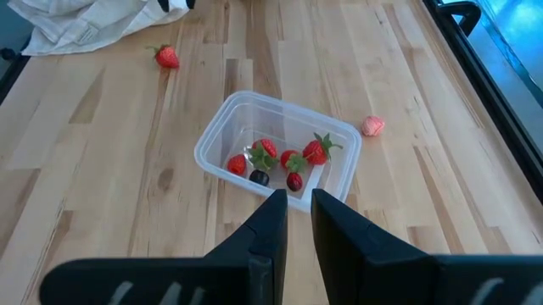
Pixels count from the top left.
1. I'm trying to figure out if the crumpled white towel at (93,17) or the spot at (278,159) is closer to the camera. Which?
The spot at (278,159).
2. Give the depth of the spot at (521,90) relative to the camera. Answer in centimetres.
43.9 cm.
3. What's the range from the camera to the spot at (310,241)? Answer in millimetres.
306 mm.
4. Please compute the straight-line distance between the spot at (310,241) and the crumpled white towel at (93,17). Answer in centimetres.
46.9 cm.
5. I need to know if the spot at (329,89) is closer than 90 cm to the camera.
Yes.
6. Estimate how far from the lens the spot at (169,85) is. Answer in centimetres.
42.0 cm.
